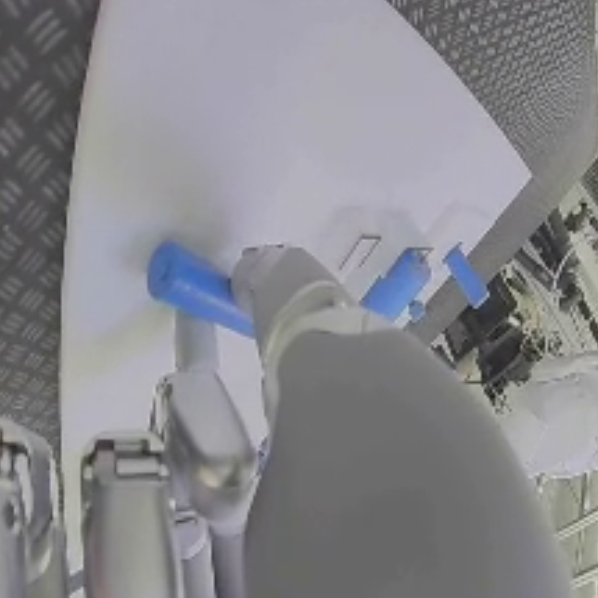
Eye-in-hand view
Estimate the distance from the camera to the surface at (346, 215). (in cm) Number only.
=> 17.4
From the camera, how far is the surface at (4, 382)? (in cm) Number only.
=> 10.4
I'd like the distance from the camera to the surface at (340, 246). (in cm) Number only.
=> 18.8
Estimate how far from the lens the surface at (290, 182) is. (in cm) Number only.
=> 13.6
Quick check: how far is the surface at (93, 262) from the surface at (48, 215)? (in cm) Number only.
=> 1.9
